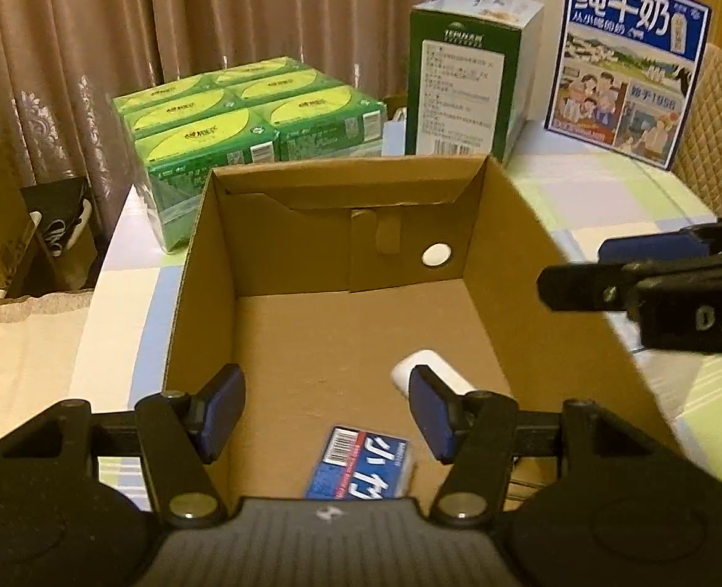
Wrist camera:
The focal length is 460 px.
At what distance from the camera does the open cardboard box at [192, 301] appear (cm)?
23.6 centimetres.
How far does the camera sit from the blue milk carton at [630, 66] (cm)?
53.2 centimetres.
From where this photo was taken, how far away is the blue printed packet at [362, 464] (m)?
0.253 metres.
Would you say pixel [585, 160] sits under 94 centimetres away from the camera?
Yes.
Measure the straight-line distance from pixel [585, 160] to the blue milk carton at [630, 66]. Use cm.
16.5 centimetres.
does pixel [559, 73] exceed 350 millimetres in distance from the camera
Yes.
